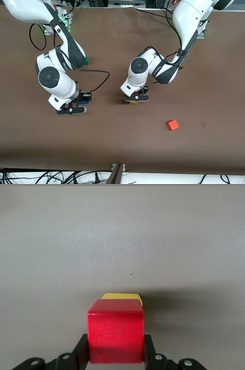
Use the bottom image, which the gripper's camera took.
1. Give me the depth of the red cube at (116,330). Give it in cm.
Roughly 13.5 cm.
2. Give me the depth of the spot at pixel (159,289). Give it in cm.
Roughly 22.9 cm.
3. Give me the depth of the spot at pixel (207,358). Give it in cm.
Roughly 23.5 cm.
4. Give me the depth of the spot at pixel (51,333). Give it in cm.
Roughly 24.0 cm.
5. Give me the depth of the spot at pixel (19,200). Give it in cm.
Roughly 22.6 cm.
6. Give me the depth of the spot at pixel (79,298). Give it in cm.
Roughly 23.5 cm.
